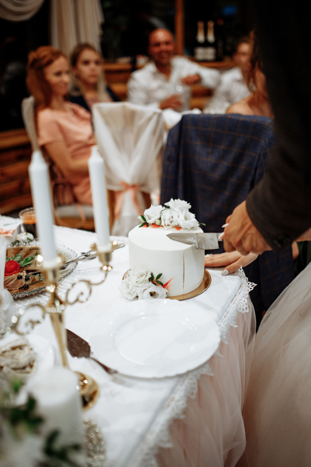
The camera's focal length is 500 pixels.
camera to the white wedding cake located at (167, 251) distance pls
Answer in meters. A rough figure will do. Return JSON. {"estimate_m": 1.17}
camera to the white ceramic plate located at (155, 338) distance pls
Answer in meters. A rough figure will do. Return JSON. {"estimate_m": 1.06}
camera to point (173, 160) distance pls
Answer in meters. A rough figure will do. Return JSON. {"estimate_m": 1.97}
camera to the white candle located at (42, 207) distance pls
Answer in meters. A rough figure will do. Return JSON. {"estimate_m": 0.82}
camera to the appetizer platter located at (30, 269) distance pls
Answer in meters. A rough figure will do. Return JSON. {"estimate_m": 1.35}
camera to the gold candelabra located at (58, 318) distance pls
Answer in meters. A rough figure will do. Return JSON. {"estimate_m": 0.92}
